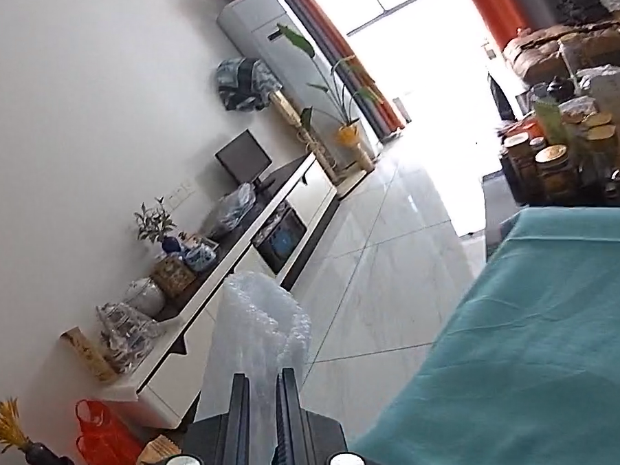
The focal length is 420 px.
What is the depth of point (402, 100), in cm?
334.2
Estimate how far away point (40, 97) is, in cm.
180.5
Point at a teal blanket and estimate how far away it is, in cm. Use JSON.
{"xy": [585, 384], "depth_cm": 16.6}
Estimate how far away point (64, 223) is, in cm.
178.7
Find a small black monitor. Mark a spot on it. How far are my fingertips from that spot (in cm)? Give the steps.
Where the fingertips would meet: pixel (263, 398), depth ~ 12.9 cm
Small black monitor: pixel (242, 158), depth ~ 264.3 cm
Ahead = object depth - fingertip depth = 264.3 - 12.9 = 251.4 cm
Right of the fingertips ~ -11.4 cm
Down from the fingertips ~ -82.8 cm
Distance = sqrt(ahead**2 + right**2 + down**2) = sqrt(251.4**2 + (-11.4)**2 + (-82.8)**2) = 264.9 cm
